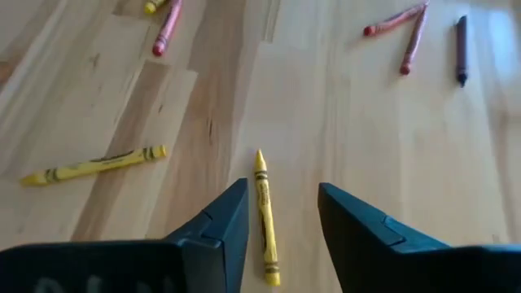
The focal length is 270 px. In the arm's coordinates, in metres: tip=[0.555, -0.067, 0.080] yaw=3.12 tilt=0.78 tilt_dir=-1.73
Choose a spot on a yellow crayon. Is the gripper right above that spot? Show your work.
Yellow crayon: pixel (264, 214)
Where the gripper would land: (265, 220)
Offset right in the image ≈ -0.001 m
Offset up in the image ≈ 0.004 m
Image right, in the arm's axes = (cos(yaw), sin(yaw)) = (cos(3.12), sin(3.12)) = (-1.000, 0.022)
Image up, in the arm's axes = (-sin(yaw), cos(yaw)) = (-0.022, -1.000)
Move = offset right × image right + offset up × image up = -0.001 × (-1.000, 0.022) + 0.004 × (-0.022, -1.000) = (0.001, -0.004) m
Goal = tip + move = (0.555, -0.067) + (0.001, -0.004) = (0.556, -0.071) m
Length of the move = √(0.001² + (-0.004)²) = 0.004 m
Lined up (within 0.02 m)? 0.004 < 0.02, so yes
